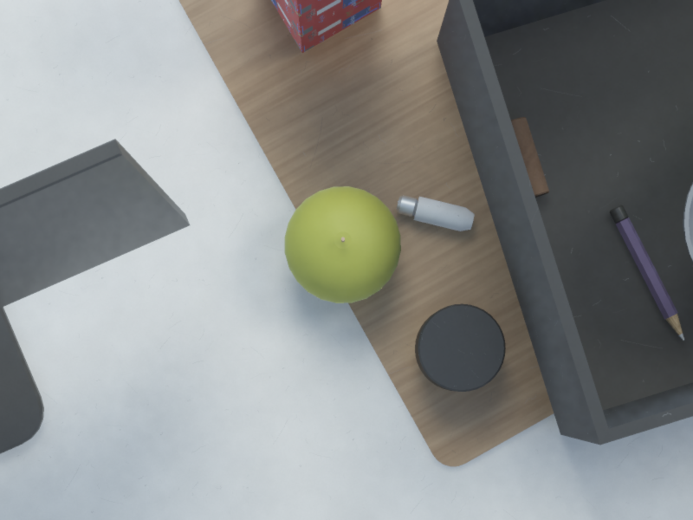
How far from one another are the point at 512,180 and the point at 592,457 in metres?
0.25

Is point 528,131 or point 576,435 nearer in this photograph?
point 576,435

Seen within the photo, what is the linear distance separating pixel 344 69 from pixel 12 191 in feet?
1.61

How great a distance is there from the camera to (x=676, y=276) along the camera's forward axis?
3.724 feet

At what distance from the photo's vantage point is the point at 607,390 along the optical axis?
1129 millimetres

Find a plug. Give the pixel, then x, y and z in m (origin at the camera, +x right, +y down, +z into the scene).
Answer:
(436, 212), at (0.064, -0.034, 1.123)

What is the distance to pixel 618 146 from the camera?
44.95 inches

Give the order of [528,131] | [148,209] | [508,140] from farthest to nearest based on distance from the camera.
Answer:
[528,131] → [508,140] → [148,209]

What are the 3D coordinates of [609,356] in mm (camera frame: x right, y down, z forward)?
(189, 70, 1130)

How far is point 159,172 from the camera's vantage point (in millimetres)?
1144

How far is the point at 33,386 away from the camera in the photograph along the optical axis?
1.12 metres

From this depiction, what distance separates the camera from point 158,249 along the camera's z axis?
1140mm

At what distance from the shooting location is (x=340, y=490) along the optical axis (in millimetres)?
1128

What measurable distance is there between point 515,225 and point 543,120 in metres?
0.14

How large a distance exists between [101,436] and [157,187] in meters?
0.34

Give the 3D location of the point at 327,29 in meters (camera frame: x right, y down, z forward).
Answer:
(-0.013, -0.164, 1.120)

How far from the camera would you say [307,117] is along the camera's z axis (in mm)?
1145

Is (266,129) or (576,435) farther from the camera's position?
(266,129)
